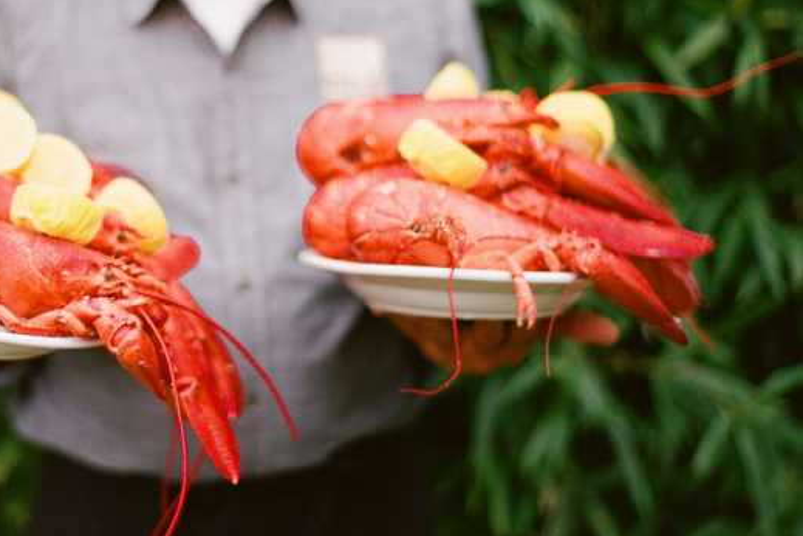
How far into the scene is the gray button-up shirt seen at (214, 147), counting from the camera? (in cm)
142.8
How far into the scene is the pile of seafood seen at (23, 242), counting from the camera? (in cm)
115.8
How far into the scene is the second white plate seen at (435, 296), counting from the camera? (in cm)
120.7
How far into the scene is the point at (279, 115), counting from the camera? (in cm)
143.5
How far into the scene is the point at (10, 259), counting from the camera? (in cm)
114.9
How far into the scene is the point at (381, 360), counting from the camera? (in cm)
146.8
